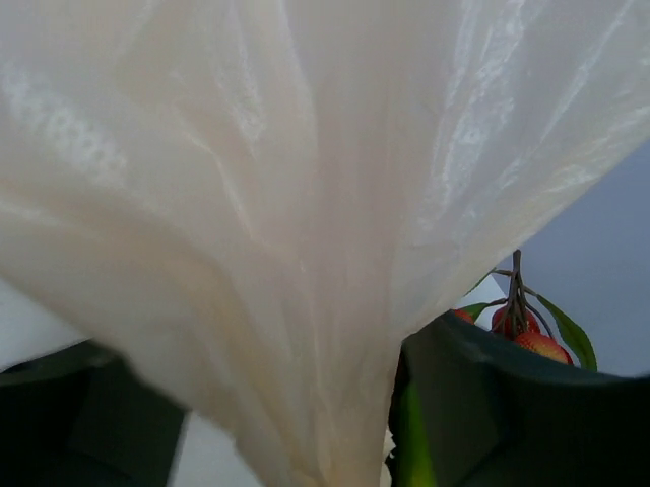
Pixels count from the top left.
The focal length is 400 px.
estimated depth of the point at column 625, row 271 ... 46 cm.
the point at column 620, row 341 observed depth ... 51 cm.
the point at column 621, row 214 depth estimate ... 43 cm.
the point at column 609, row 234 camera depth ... 45 cm.
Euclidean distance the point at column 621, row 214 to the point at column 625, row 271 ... 8 cm.
